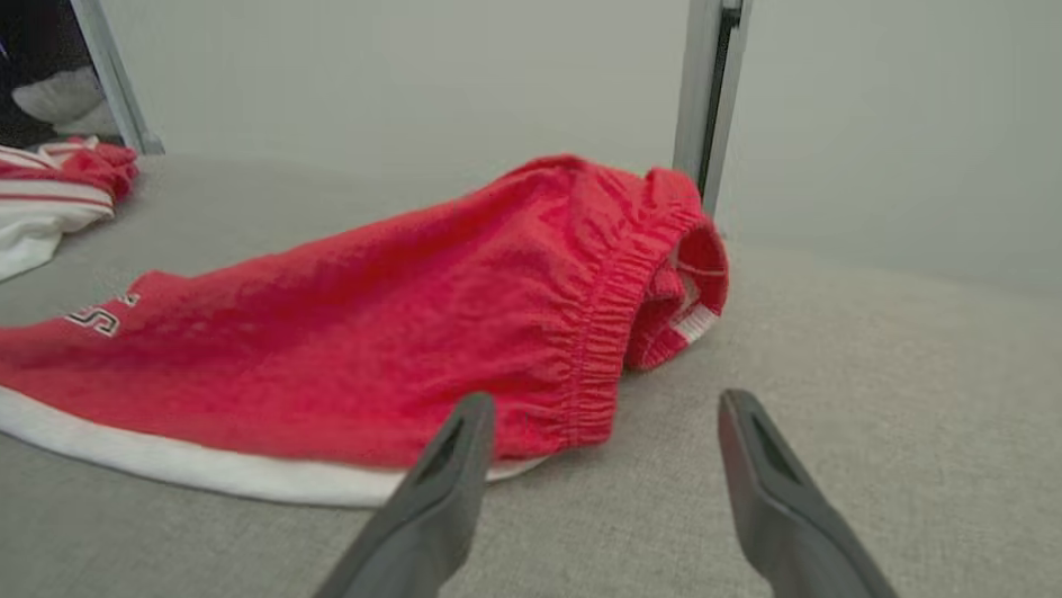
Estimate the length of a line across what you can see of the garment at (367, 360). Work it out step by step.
Physical size ≈ 28.5 cm
Opposite edges: (52, 450), (724, 260)
Size in the image = √((724 − 52)² + (450 − 260)²) = 698 px
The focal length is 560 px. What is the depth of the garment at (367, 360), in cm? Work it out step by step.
Depth = focal length × physical size / size in the image = 560 × 28.5 / 698 = 22.9 cm
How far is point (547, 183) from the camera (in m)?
0.226
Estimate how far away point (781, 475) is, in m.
0.084
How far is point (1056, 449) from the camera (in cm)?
23.7
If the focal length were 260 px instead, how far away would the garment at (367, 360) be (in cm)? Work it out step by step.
Depth = focal length × physical size / size in the image = 260 × 28.5 / 698 = 10.6 cm
